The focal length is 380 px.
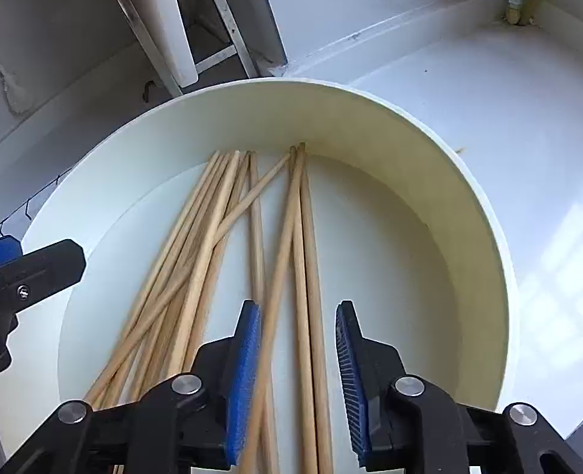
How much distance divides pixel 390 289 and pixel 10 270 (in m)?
0.177

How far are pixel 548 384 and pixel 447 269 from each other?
0.308 feet

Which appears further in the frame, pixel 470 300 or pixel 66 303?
pixel 66 303

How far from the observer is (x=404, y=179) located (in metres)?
0.206

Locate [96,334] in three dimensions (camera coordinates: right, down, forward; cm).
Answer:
(-13.2, 6.6, 22.2)

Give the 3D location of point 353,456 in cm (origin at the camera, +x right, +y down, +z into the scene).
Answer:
(2.9, 10.4, 15.3)

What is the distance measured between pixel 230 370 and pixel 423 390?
0.044 m

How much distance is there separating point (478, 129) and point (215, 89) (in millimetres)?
203

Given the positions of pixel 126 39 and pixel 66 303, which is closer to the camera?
pixel 66 303

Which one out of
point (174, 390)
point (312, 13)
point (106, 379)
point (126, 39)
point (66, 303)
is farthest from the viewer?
point (126, 39)

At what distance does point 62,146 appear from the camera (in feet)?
1.364

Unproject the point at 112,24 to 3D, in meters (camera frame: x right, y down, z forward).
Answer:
(-0.240, -0.281, 0.397)

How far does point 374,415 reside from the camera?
71 millimetres

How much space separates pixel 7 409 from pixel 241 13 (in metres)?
0.342

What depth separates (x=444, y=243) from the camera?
0.190 metres

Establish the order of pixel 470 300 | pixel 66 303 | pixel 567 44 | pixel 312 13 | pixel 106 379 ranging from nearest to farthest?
pixel 470 300
pixel 106 379
pixel 66 303
pixel 312 13
pixel 567 44

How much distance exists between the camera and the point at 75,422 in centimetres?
6.2

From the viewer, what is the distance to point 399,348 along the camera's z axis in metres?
0.176

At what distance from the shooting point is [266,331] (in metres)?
0.193

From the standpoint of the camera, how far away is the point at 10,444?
138 mm

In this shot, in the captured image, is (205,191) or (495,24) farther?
(495,24)

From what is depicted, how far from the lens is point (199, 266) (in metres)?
0.220

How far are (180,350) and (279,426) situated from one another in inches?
2.74
